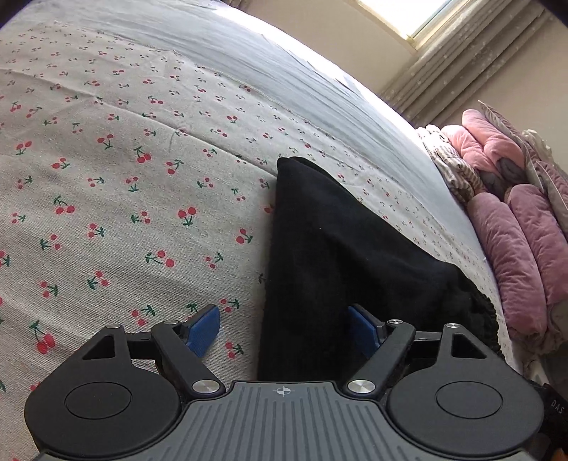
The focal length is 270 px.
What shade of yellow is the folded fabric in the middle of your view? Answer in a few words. It's black, not yellow.
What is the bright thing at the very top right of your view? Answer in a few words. A window
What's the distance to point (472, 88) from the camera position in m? 1.570 m
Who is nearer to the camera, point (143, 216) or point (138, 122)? Point (143, 216)
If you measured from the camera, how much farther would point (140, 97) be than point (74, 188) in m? 0.073 m
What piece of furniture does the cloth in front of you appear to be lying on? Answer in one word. Bed
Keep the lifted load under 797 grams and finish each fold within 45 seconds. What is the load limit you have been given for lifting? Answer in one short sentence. The lifted load must stay under 797 grams.
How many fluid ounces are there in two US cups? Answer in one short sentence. Two US cups hold 16 fluid ounces.
